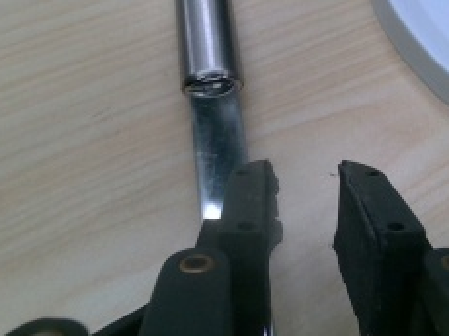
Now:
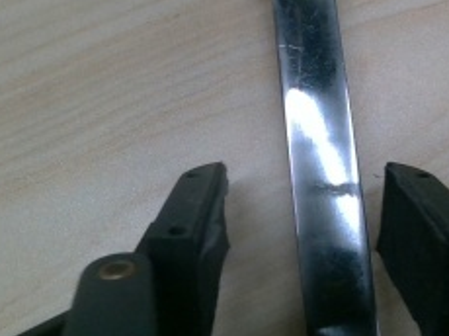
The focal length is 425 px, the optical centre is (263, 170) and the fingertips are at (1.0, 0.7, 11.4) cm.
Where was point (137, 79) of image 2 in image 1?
[80, 185]
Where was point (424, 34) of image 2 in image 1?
[320, 139]
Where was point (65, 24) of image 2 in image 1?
[20, 142]
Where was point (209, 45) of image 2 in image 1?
[143, 156]
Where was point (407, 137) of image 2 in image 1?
[313, 223]
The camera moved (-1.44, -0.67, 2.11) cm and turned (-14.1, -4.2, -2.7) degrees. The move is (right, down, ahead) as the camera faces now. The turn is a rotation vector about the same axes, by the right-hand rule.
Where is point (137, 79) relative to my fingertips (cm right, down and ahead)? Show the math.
Same point in image 1: (80, 185)
Lens distortion: small
Without the rotation = (80, 185) rotated by (14.1, 4.2, 2.7) degrees = (114, 72)
Parallax in x = 114 − 137 = -23 px
Pixels from centre = 114 − 263 = -149 px
Depth = (focal length × move right − pixels from centre × move ahead) / parallax = (425 × (-1.44) − (-149) × 2.11) / (-23) = (-612 − (-314.39)) / (-23) = -297.61 / (-23) = 12.9 cm
Right of the camera = (x − centre x) × depth / focal length = (137 − 263) × 12.9 / 425 = -3.8 cm
Down from the camera = (y − centre y) × depth / focal length = (79 − 170) × 12.9 / 425 = -2.8 cm
Offset = (right, down, depth) − fingertips = (-3.8, -2.8, 12.9) − (1.0, 0.7, 11.4) = (-4.8, -3.5, 1.5) cm
Between the fingers? no
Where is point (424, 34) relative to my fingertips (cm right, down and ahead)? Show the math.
Same point in image 1: (320, 139)
Lens distortion: small
Without the rotation = (320, 139) rotated by (14.1, 4.2, 2.7) degrees = (360, 32)
Parallax in x = 360 − 424 = -64 px
Pixels from centre = 360 − 263 = 97 px
Depth = (focal length × move right − pixels from centre × move ahead) / parallax = (425 × (-1.44) − 97 × 2.11) / (-64) = (-612 − 204.67) / (-64) = -816.67 / (-64) = 12.8 cm
Right of the camera = (x − centre x) × depth / focal length = (424 − 263) × 12.8 / 425 = 4.8 cm
Down from the camera = (y − centre y) × depth / focal length = (34 − 170) × 12.8 / 425 = -4.1 cm
Offset = (right, down, depth) − fingertips = (4.8, -4.1, 12.8) − (1.0, 0.7, 11.4) = (3.8, -4.8, 1.4) cm
Between the fingers? no
